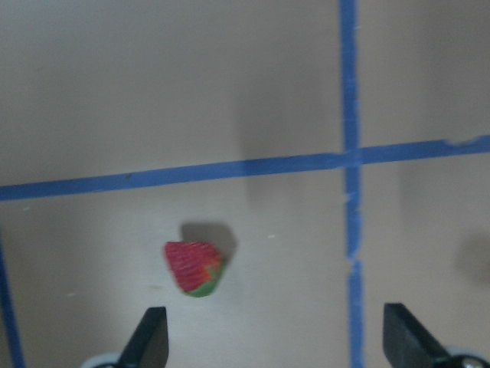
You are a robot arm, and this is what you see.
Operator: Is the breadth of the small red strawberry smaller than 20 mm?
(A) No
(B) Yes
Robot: A
